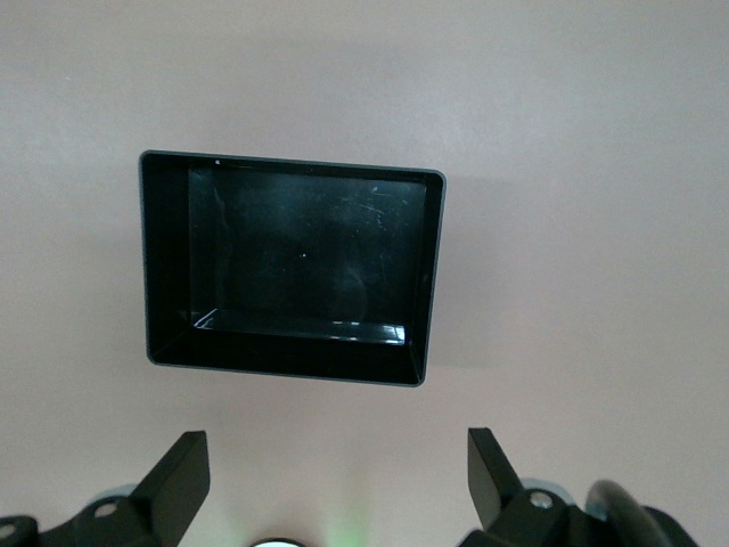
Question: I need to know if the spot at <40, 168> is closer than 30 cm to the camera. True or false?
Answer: false

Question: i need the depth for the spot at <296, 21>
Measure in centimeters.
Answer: 51.8

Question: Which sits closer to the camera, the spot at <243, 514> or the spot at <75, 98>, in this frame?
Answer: spot at <75, 98>

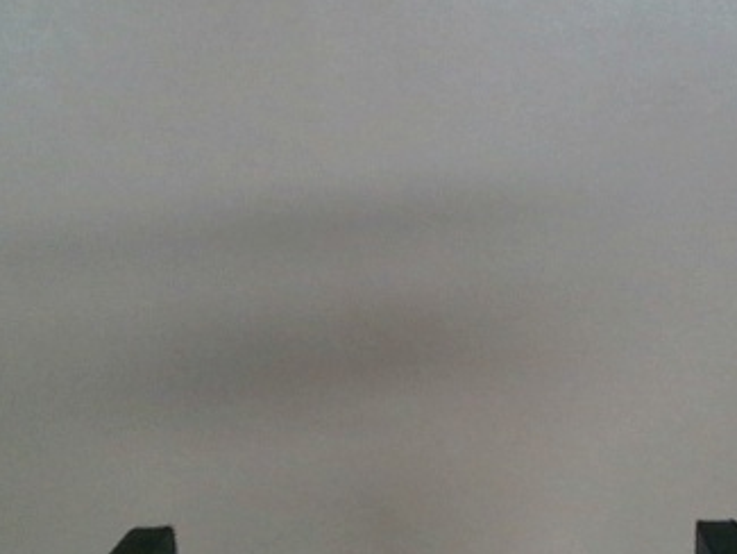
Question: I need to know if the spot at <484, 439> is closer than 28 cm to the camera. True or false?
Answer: false

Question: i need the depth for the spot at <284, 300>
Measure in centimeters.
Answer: 67.0

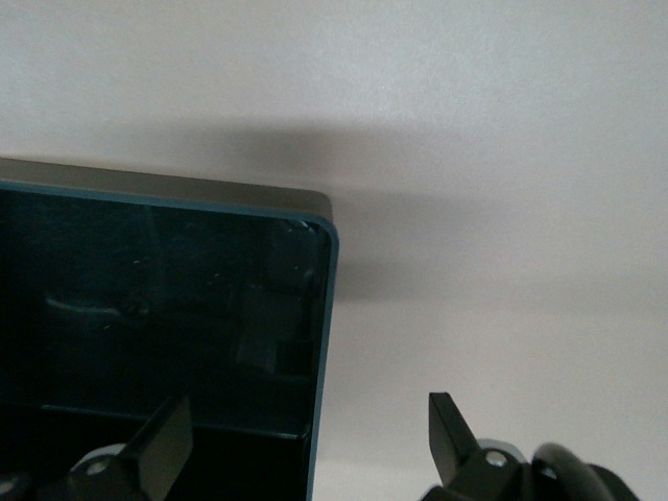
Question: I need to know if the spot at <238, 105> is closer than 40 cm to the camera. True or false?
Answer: true

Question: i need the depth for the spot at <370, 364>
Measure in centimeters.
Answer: 33.7

